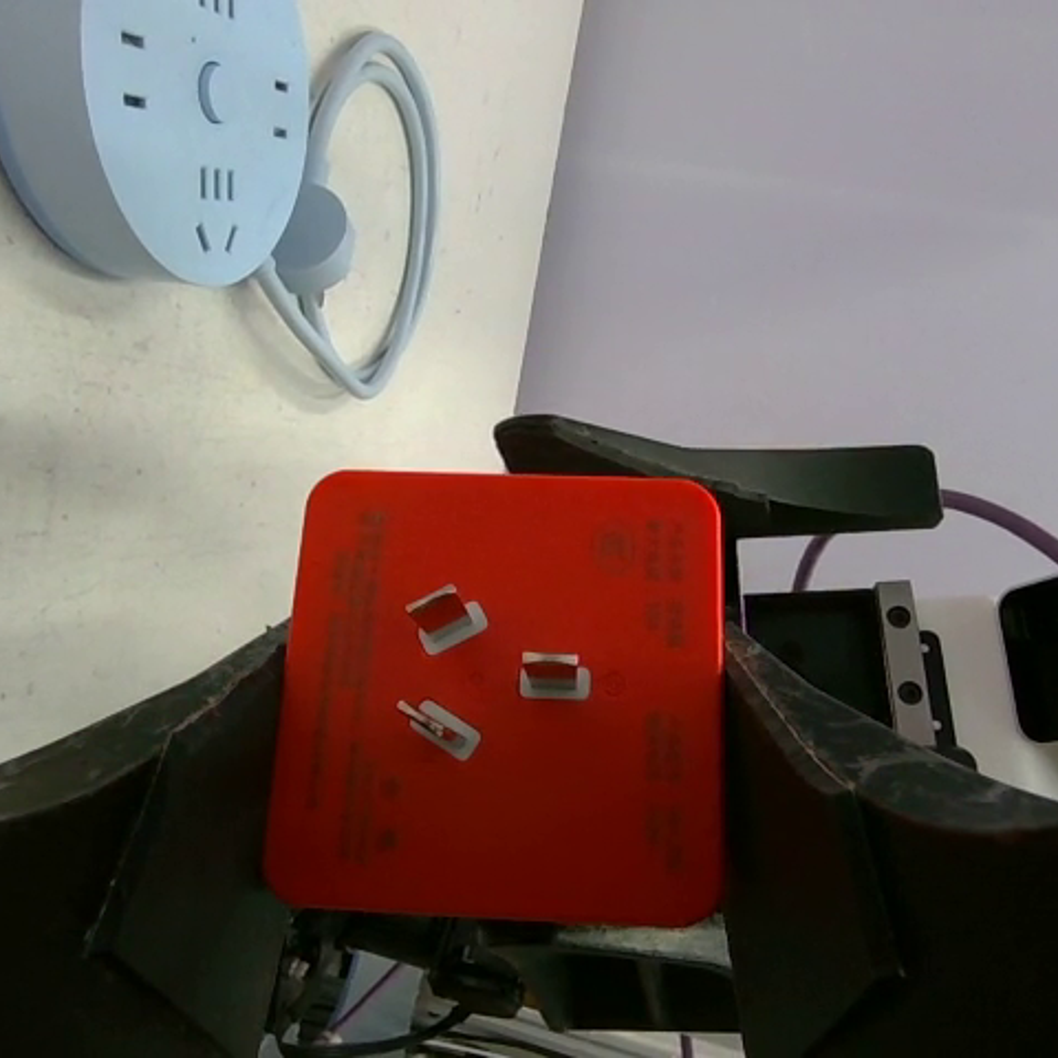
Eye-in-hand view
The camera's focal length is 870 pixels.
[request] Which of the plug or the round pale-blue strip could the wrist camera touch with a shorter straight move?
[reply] the plug
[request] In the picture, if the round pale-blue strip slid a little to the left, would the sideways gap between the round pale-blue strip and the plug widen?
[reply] yes
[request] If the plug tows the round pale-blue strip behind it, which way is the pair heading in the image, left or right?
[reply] right
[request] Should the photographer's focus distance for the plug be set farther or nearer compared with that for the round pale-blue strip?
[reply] nearer
